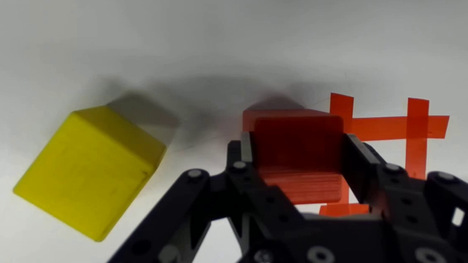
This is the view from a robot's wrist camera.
> The yellow cube at (89, 172) from the orange cube at (307, 189), distance?
A: 11cm
B: 5cm
A
> What does the yellow cube at (89, 172) measure across?
A: 5cm
B: 13cm
C: 8cm
A
> Guess how far the yellow cube at (89, 172) is from the lens.
A: 47cm
B: 26cm
C: 14cm
C
